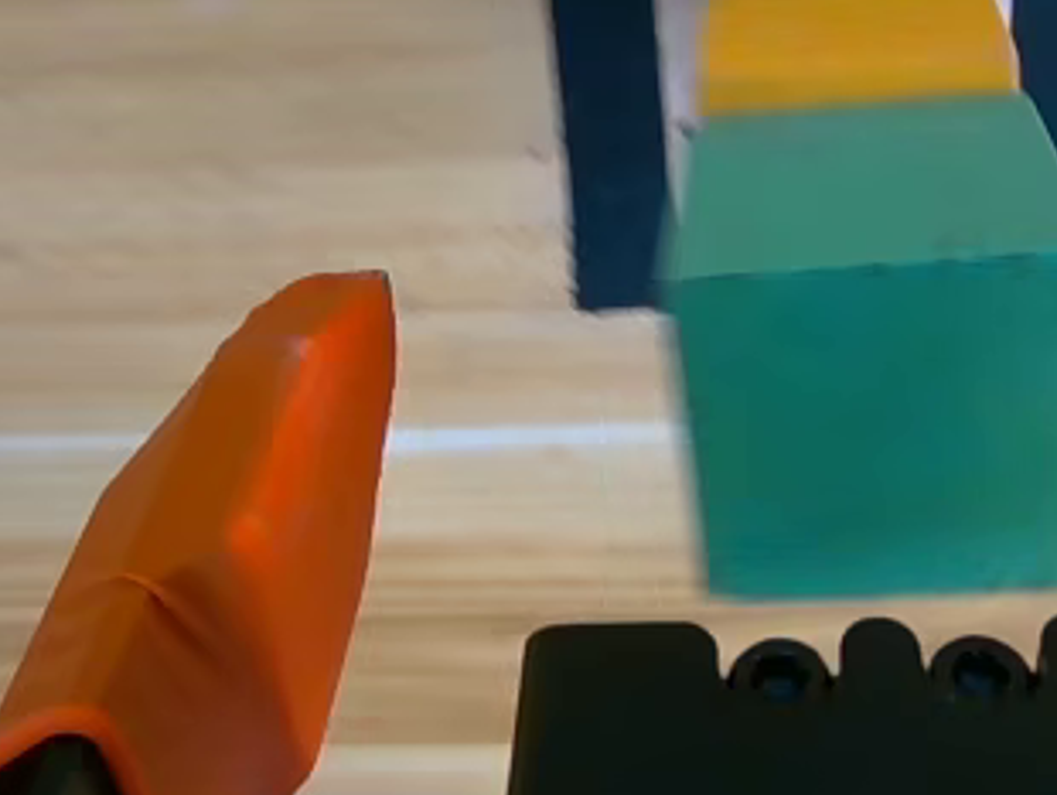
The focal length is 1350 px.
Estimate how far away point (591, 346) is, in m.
0.27
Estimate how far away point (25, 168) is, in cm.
25.7
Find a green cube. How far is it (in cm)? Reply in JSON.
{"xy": [881, 267], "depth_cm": 12.7}
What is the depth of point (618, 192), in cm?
25.4
